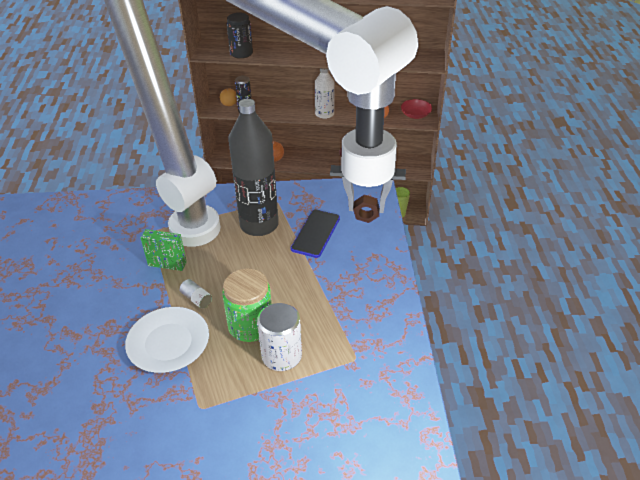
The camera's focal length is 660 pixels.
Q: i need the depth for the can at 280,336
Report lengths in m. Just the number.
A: 1.12
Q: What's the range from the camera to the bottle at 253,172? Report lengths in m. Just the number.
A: 1.33
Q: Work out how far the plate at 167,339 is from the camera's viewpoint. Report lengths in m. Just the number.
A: 1.24
